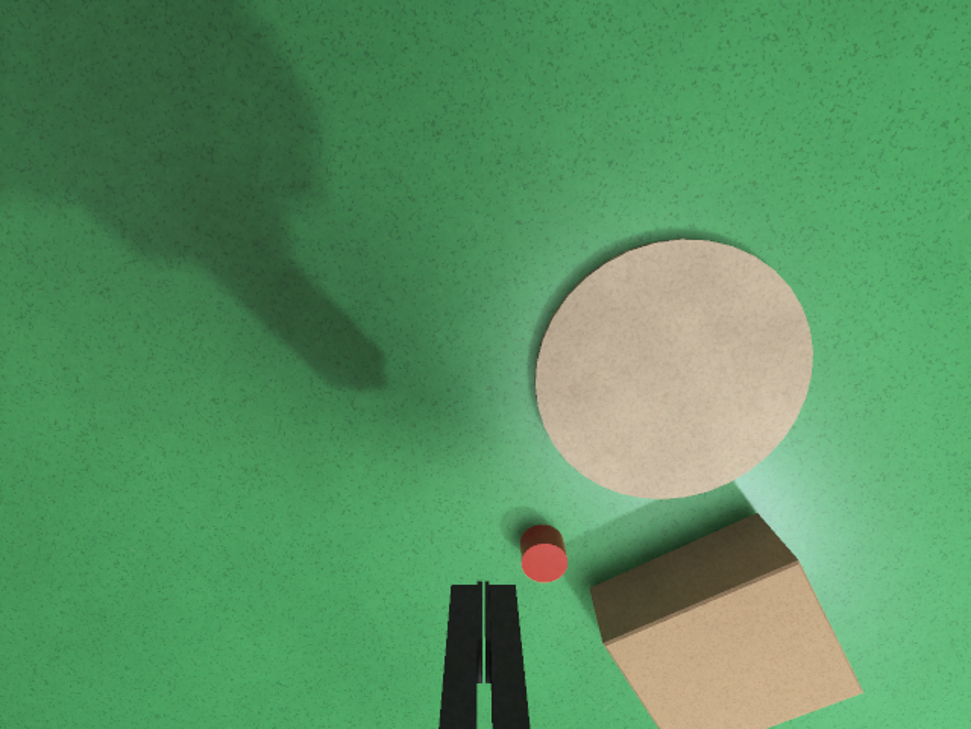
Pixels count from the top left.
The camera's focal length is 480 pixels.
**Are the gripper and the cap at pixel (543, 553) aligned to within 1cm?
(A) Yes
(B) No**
B

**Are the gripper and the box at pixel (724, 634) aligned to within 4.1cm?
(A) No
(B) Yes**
A

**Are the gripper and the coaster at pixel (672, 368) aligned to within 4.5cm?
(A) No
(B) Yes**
A

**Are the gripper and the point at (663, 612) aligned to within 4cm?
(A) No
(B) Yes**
A

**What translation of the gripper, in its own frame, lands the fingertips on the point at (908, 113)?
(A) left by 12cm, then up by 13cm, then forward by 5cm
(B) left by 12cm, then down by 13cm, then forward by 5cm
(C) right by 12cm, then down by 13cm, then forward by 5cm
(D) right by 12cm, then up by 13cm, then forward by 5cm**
D

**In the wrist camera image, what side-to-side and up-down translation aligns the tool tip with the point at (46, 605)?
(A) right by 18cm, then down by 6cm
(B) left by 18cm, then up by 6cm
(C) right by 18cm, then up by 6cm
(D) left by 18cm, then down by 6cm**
D

